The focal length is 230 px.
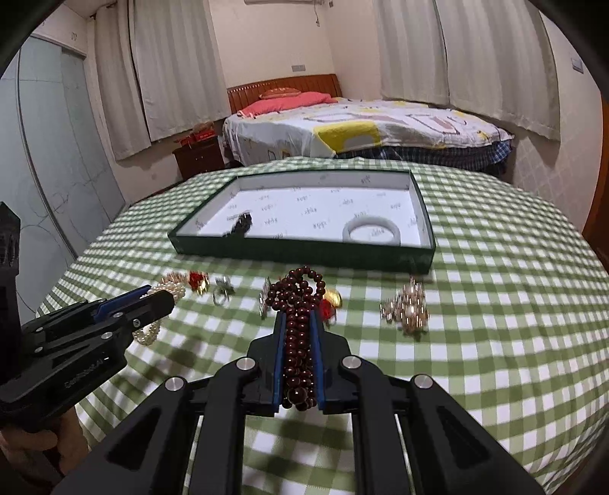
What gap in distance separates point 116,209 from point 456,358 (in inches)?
102.15

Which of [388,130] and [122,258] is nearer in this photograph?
[122,258]

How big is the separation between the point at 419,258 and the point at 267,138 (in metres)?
0.930

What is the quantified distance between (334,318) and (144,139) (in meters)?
2.592

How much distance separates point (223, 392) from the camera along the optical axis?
0.207 ft

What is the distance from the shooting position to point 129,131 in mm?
1674

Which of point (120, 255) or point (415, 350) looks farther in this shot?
point (120, 255)

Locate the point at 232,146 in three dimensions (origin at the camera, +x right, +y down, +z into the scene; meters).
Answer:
(-0.589, -1.059, 1.902)

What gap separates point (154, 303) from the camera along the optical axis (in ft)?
0.452

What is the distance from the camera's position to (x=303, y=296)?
5.19 inches

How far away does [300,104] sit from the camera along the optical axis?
1.835 metres

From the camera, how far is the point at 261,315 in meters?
0.207

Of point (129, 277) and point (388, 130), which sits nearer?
point (129, 277)

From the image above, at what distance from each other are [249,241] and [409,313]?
0.174 metres

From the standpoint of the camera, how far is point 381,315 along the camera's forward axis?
185 millimetres

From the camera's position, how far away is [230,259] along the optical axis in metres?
0.280

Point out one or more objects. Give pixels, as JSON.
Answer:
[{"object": "dark red bead bracelet", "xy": [299, 305]}]

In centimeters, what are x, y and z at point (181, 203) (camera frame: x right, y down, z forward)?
(-26.8, -13.6, 48.6)
